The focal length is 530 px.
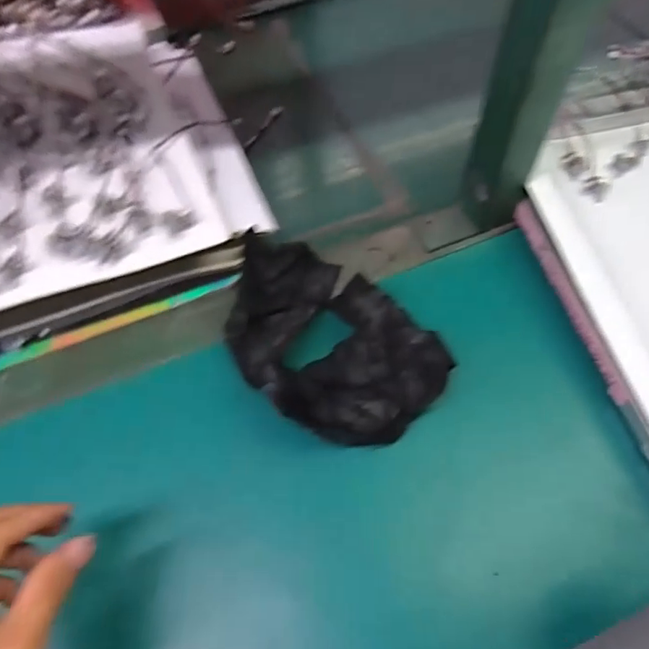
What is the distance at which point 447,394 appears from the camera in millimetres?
435

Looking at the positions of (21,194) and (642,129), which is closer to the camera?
(21,194)

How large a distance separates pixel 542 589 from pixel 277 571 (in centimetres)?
19.4

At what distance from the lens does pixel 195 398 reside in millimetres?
424

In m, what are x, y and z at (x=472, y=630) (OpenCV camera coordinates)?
(0.108, 0.223, 0.380)

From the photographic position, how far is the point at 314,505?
42.7 cm

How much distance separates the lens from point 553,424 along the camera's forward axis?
40.1cm

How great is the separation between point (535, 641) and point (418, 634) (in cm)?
8.2

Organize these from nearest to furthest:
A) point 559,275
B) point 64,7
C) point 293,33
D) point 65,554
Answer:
point 65,554 → point 559,275 → point 64,7 → point 293,33

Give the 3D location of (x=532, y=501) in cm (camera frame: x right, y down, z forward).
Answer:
(15.5, 13.3, 39.2)

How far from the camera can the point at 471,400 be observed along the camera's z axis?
42.8 cm

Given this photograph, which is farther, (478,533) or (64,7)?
(64,7)

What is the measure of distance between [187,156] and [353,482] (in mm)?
307

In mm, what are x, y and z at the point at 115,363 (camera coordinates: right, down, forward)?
(-172, 33, 442)

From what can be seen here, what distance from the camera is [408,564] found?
0.411 m

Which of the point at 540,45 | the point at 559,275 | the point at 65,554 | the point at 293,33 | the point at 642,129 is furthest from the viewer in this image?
the point at 293,33

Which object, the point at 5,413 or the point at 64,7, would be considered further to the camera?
the point at 64,7

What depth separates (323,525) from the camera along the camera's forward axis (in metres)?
0.423

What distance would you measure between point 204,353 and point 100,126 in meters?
0.219

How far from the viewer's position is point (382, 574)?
410 mm

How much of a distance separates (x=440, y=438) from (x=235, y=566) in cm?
18.9

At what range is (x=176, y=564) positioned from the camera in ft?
1.281

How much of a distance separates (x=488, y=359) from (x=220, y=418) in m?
0.220
